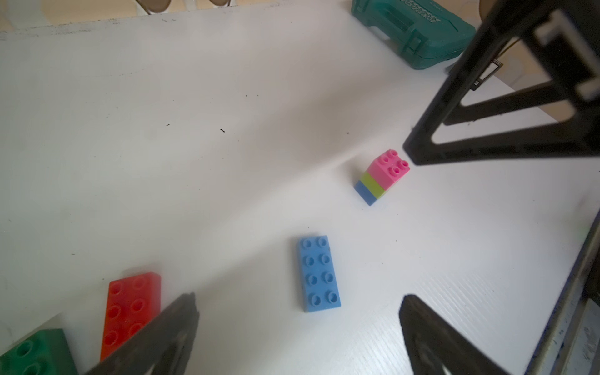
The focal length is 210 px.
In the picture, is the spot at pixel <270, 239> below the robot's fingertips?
no

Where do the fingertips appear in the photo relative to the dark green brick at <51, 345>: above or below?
above

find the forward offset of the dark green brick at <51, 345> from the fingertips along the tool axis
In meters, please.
0.025 m

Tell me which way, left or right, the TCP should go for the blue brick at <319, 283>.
right

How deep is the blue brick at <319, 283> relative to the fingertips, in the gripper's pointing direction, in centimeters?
7.6 cm

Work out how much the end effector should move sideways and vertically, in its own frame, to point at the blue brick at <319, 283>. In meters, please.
right: 0.020 m, then down: 0.078 m

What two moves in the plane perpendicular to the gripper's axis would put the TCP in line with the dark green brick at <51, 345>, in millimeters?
left: 181 mm, then down: 78 mm

